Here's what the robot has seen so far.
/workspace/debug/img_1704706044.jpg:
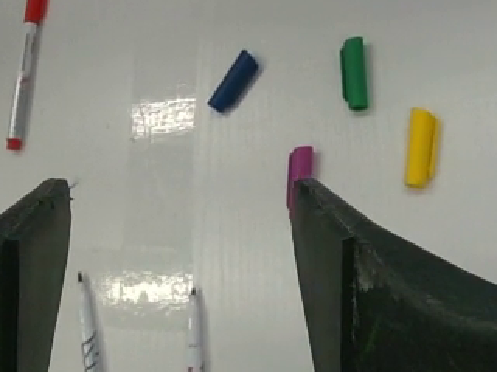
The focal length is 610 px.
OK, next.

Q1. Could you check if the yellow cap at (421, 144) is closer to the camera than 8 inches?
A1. no

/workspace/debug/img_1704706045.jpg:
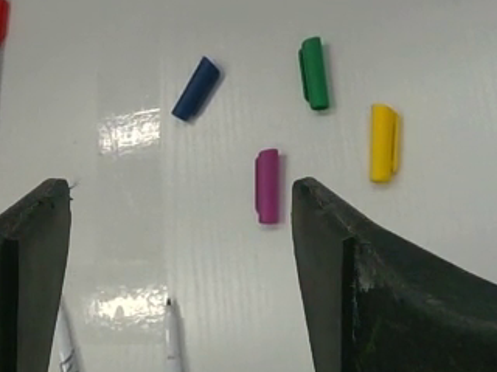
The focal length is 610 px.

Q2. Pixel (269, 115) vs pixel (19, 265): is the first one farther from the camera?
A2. yes

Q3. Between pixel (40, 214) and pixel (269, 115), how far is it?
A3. approx. 10.1 inches

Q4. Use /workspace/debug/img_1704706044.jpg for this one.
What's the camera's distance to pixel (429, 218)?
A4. approx. 13.0 inches

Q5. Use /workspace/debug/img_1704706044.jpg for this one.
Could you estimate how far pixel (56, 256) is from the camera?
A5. approx. 5.2 inches

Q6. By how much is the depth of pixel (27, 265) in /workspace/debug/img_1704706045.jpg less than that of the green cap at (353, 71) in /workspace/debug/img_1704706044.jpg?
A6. 9.5 inches

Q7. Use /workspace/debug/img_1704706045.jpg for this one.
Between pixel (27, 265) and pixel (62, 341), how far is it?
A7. approx. 11.5 inches

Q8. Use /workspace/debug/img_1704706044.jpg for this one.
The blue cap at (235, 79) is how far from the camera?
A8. approx. 14.8 inches

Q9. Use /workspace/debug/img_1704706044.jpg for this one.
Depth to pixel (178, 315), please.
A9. approx. 14.5 inches

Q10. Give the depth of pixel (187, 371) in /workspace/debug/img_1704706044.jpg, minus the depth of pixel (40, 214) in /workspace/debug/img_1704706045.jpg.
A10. 9.4 inches

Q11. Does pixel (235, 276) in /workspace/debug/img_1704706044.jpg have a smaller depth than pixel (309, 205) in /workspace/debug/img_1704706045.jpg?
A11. no

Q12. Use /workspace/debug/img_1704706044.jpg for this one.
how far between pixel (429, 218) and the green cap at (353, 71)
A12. approx. 3.6 inches

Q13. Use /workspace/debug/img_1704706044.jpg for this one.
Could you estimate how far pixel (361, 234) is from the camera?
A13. approx. 4.3 inches

